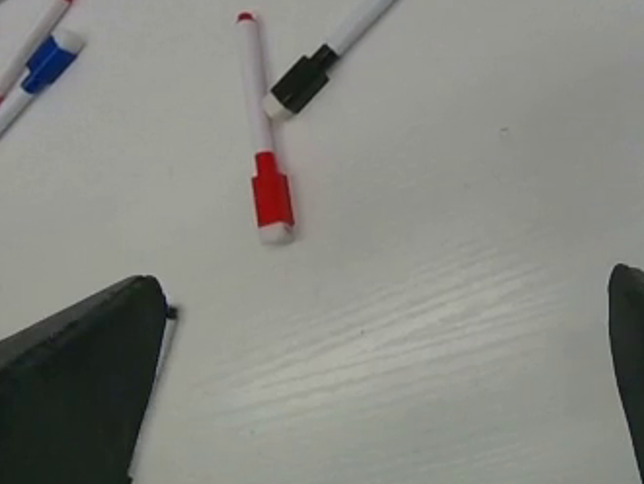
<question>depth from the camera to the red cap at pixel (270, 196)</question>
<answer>343 millimetres</answer>
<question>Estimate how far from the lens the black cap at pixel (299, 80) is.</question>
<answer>341 millimetres</answer>
